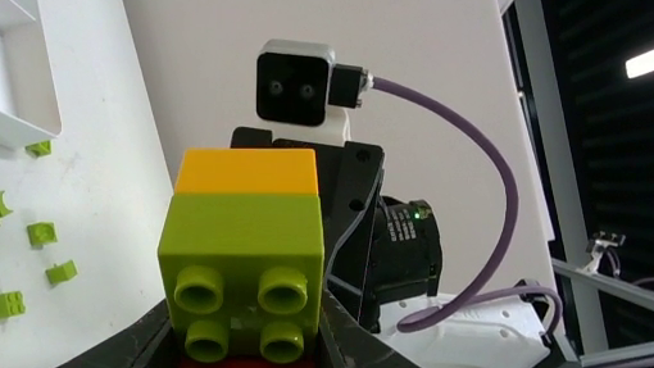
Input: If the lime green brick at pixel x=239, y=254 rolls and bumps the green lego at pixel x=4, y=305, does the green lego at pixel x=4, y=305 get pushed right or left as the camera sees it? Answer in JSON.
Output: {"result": "left"}
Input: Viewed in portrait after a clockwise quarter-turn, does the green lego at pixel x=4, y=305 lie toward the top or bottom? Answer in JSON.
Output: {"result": "top"}
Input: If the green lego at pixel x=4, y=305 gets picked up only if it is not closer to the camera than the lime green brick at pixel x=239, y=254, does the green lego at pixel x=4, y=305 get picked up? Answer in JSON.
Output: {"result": "yes"}
